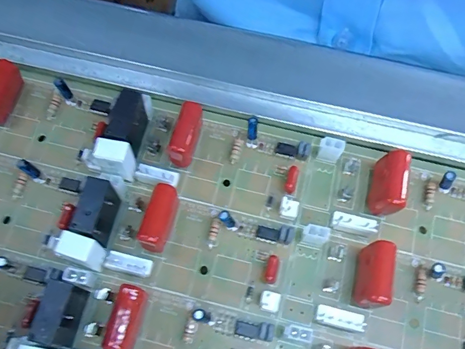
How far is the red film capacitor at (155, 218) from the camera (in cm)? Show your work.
Endpoints: (169, 184), (147, 250)
Real span ≈ 3.1 cm
Span in pixels = √((169 − 147)² + (250 − 184)²) = 70 px
Focal length ≈ 400 px
Distance = focal length × real span / span in pixels = 400 × 3.1 / 70 = 17.7 cm
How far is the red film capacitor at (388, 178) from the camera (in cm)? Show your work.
Endpoints: (392, 150), (385, 215)
Real span ≈ 3.0 cm
Span in pixels = √((392 − 385)² + (215 − 150)²) = 65 px
Distance = focal length × real span / span in pixels = 400 × 3.0 / 65 = 18.5 cm
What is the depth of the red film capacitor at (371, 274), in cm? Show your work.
Endpoints: (377, 240), (371, 308)
Real span ≈ 3.0 cm
Span in pixels = √((377 − 371)² + (308 − 240)²) = 68 px
Distance = focal length × real span / span in pixels = 400 × 3.0 / 68 = 17.6 cm
